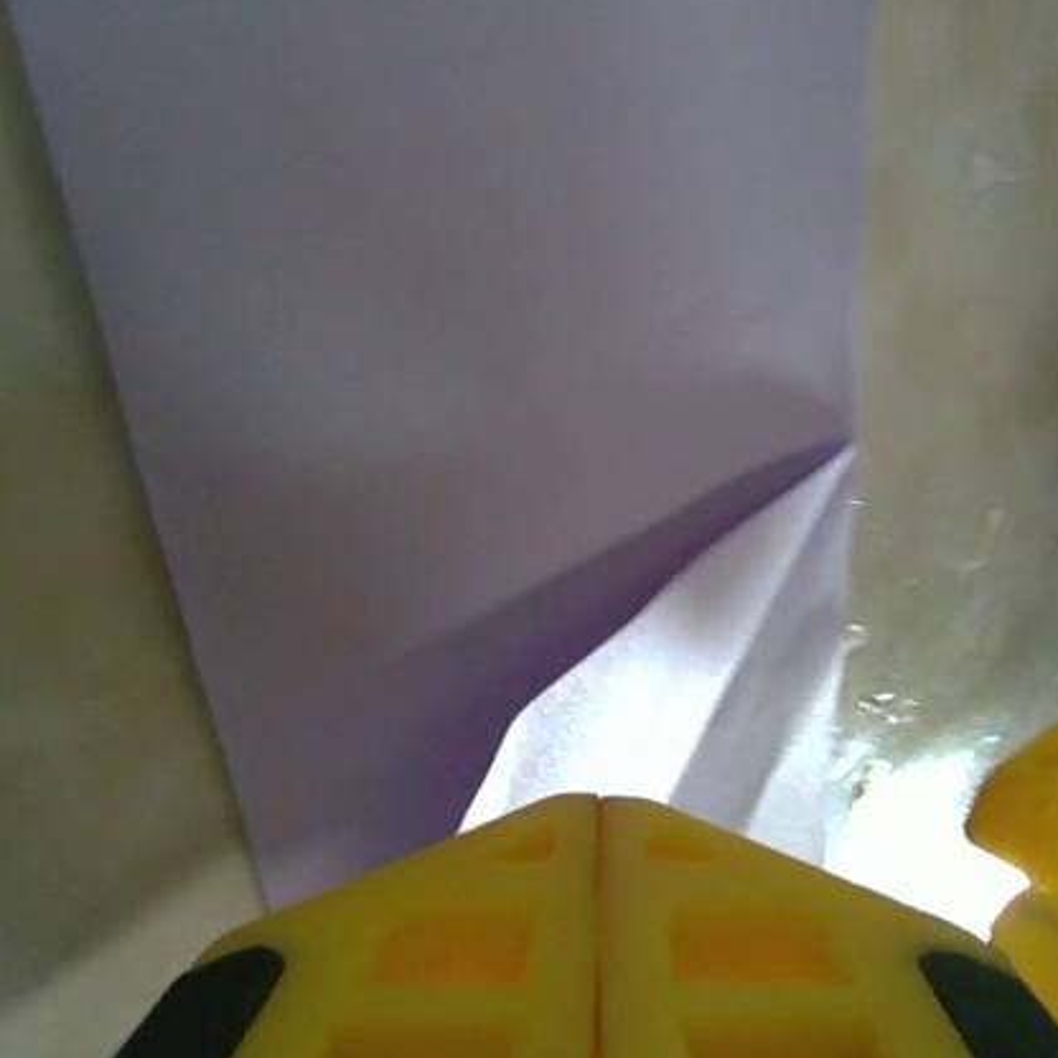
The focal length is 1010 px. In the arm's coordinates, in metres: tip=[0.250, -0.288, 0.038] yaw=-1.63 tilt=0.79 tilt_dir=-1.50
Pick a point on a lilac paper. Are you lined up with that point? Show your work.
Lilac paper: at (459, 166)
Going straight down, the gripper lands at: (443, 736)
Offset right in the picture ≈ 0.004 m
Offset up in the picture ≈ 0.059 m
Picture right, in the arm's axes = (cos(yaw), sin(yaw)) = (cos(-1.63), sin(-1.63)) = (-0.059, -0.998)
Picture up, in the arm's axes = (-sin(yaw), cos(yaw)) = (0.998, -0.059)
Move = offset right × picture right + offset up × picture up = 0.004 × (-0.059, -0.998) + 0.059 × (0.998, -0.059) = (0.059, -0.007) m
Goal = tip + move = (0.250, -0.288) + (0.059, -0.007) = (0.309, -0.295) m
Length of the move = √(0.059² + (-0.007)²) = 0.059 m
Lined up (within 0.02 m)? 0.059 ≥ 0.02, so no
